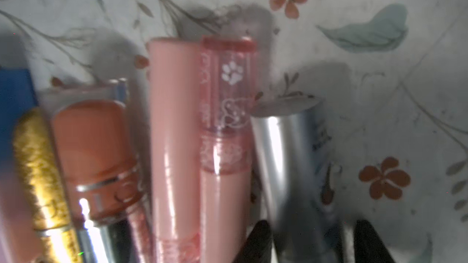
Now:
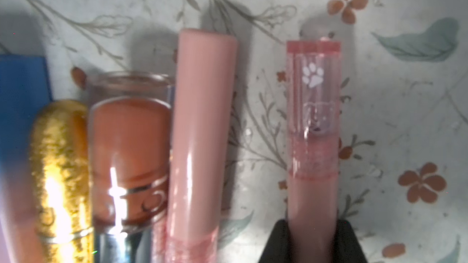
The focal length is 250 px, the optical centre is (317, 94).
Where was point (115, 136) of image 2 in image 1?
[75, 138]
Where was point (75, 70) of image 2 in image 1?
[54, 80]
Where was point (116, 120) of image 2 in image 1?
[75, 123]
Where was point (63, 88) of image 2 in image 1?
[45, 96]
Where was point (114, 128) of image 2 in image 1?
[74, 130]
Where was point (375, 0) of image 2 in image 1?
out of view
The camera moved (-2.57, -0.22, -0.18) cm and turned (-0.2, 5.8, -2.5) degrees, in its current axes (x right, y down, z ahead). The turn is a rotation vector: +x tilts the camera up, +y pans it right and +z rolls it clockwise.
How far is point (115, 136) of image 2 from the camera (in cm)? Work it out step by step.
Match in image 1: (75, 138)
Lens distortion: small
Corrected for the turn = (75, 138) rotated by (0.2, -5.8, 2.5) degrees = (19, 130)
Disparity in x = 19 - 115 = -96 px
Pixels from centre = 19 - 317 = -298 px
Depth = (focal length * move right - pixels from centre * move ahead) / disparity = (250 * (-2.57) - (-298) * (-0.18)) / (-96) = (-642.5 - 53.64) / (-96) = -696.14 / (-96) = 7.3 cm
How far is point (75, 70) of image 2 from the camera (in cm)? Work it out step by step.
Match in image 1: (54, 80)
Lens distortion: small
Corrected for the turn = (54, 80) rotated by (0.2, -5.8, 2.5) degrees = (-5, 64)
Disparity in x = -5 - 75 = -80 px
Pixels from centre = -5 - 317 = -322 px
Depth = (focal length * move right - pixels from centre * move ahead) / disparity = (250 * (-2.57) - (-322) * (-0.18)) / (-80) = (-642.5 - 57.96) / (-80) = -700.46 / (-80) = 8.8 cm
